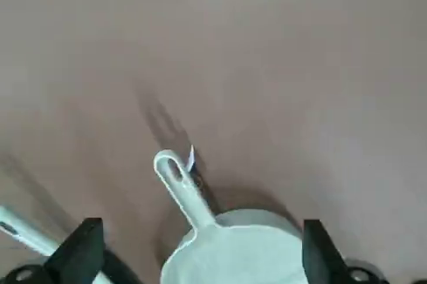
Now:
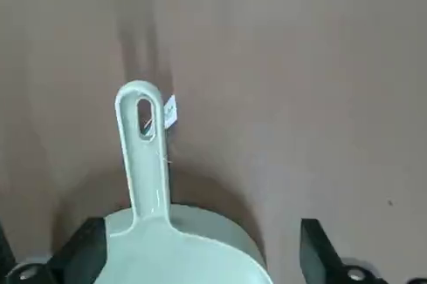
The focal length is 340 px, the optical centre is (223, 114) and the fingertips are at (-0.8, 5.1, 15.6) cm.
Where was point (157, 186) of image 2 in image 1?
[201, 206]
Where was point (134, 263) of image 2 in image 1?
[210, 260]
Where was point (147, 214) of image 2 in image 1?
[202, 225]
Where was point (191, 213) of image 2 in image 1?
[232, 214]
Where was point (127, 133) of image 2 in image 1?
[169, 182]
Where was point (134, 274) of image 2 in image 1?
[216, 266]
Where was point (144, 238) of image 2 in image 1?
[207, 240]
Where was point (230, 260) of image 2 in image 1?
[270, 236]
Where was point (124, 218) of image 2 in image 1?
[192, 231]
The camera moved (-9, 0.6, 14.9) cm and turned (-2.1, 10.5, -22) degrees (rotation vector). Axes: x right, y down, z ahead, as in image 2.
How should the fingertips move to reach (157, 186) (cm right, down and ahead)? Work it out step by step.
Same point in image 1: (201, 206)
Lens distortion: small
With the camera's turn undone = (201, 206) rotated by (2.1, -10.5, 22) degrees = (107, 169)
Disparity in x = 107 - 157 = -50 px
Pixels from centre = 107 - 223 = -116 px
Depth = (focal length * move right - pixels from centre * move ahead) / disparity = (340 * (-9) - (-116) * 14.9) / (-50) = (-3060 - (-1728.4)) / (-50) = -1331.6 / (-50) = 26.6 cm
Right of the camera = (x - centre x) * depth / focal length = (157 - 223) * 26.6 / 340 = -5.2 cm
Down from the camera = (y - centre y) * depth / focal length = (186 - 114) * 26.6 / 340 = 5.6 cm
From the fingertips = (right, down, depth) - fingertips = (-5.2, 5.6, 26.6) - (-0.8, 5.1, 15.6) = (-4.4, 0.5, 11.0) cm
Between the fingers? no
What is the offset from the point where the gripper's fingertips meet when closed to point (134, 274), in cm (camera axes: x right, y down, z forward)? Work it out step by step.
Same point in image 1: (216, 266)
Lens distortion: small
With the camera's turn undone = (216, 266) rotated by (2.1, -10.5, 22) degrees = (99, 231)
Disparity in y = 231 - 274 = -43 px
Pixels from centre = 231 - 114 = 117 px
Depth = (focal length * move down - pixels from centre * move ahead) / disparity = (340 * 0.6 - 117 * 14.9) / (-43) = (204 - 1743.3) / (-43) = -1539.3 / (-43) = 35.8 cm
Right of the camera: about -9.5 cm
Down from the camera: about 17.1 cm
From the fingertips = (right, down, depth) - fingertips = (-9.5, 17.1, 35.8) - (-0.8, 5.1, 15.6) = (-8.7, 12.0, 20.2) cm
Between the fingers? no
